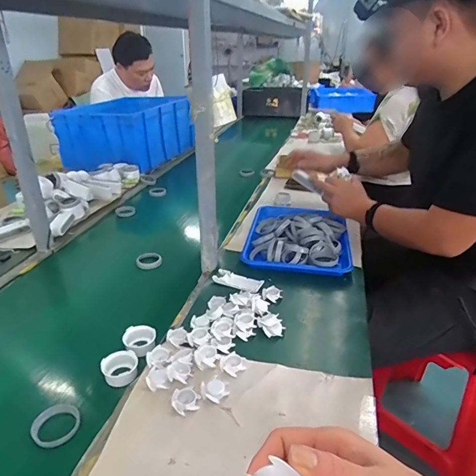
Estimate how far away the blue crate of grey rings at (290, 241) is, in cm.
97.1
